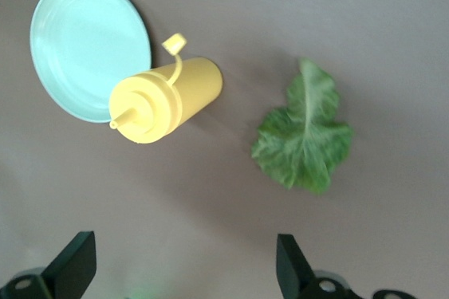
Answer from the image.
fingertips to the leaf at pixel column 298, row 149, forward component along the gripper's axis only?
22.9 centimeters.
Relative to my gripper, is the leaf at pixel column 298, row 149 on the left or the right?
Right.
